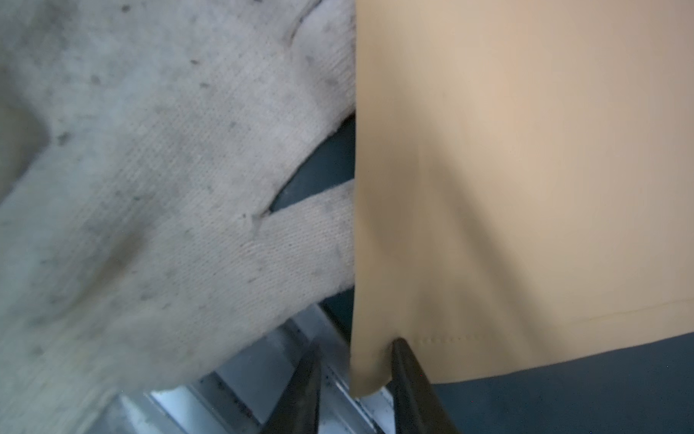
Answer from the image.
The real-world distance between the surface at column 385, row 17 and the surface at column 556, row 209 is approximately 0.093 meters.
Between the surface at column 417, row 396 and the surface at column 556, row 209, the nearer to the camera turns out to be the surface at column 417, row 396.
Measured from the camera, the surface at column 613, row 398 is 0.116 meters away.
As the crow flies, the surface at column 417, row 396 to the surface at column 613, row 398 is 0.119 meters.
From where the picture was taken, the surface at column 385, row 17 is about 0.085 meters away.
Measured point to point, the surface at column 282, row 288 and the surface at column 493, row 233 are 0.081 meters apart.
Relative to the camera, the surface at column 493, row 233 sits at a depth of 0.099 meters.
